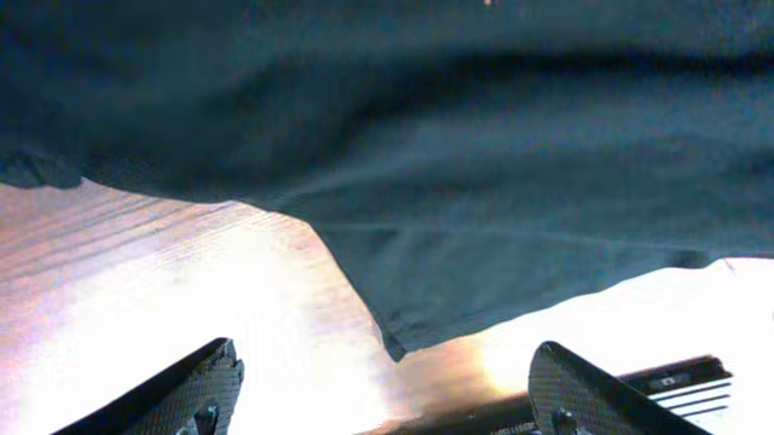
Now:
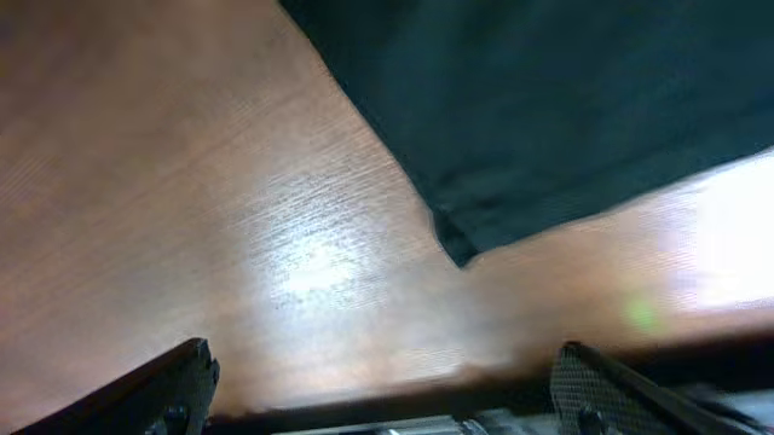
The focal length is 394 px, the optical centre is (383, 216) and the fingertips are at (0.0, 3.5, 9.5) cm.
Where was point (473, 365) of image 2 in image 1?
[393, 420]
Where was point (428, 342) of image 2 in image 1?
[364, 406]
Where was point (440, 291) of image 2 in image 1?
[377, 374]
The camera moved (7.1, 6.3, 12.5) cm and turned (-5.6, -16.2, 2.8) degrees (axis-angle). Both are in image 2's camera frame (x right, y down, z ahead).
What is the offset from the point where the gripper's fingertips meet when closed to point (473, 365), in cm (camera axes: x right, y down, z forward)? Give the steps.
In image 1: (393, 420)
Lens distortion: small
With the camera's turn undone = (393, 420) rotated by (5.6, 16.2, -2.8) degrees = (515, 379)
Disparity in x = 515 - 473 = 42 px
Pixels from centre = 515 - 383 = 132 px
Depth = (focal length * move right - pixels from centre * move ahead) / disparity = (394 * 7.1 - 132 * 12.5) / 42 = (2797.4 - 1650) / 42 = 1147.4 / 42 = 27.3 cm
Right of the camera = (x - centre x) * depth / focal length = (473 - 383) * 27.3 / 394 = 6.2 cm
Down from the camera = (y - centre y) * depth / focal length = (365 - 216) * 27.3 / 394 = 10.3 cm
Offset = (right, down, depth) - fingertips = (6.2, 10.3, 27.3) - (0.0, 3.5, 9.5) = (6.2, 6.8, 17.8) cm
If I closed now, would that point be between the fingertips? no
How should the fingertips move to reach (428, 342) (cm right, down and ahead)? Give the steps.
In image 1: (364, 406)
Lens distortion: small
With the camera's turn undone = (364, 406) rotated by (5.6, 16.2, -2.8) degrees = (484, 363)
Disparity in x = 484 - 428 = 56 px
Pixels from centre = 484 - 383 = 101 px
Depth = (focal length * move right - pixels from centre * move ahead) / disparity = (394 * 7.1 - 101 * 12.5) / 56 = (2797.4 - 1262.5) / 56 = 1534.9 / 56 = 27.4 cm
Right of the camera = (x - centre x) * depth / focal length = (428 - 383) * 27.4 / 394 = 3.1 cm
Down from the camera = (y - centre y) * depth / focal length = (342 - 216) * 27.4 / 394 = 8.8 cm
Offset = (right, down, depth) - fingertips = (3.1, 8.8, 27.4) - (0.0, 3.5, 9.5) = (3.1, 5.3, 17.9) cm
If I closed now, would that point be between the fingertips? no
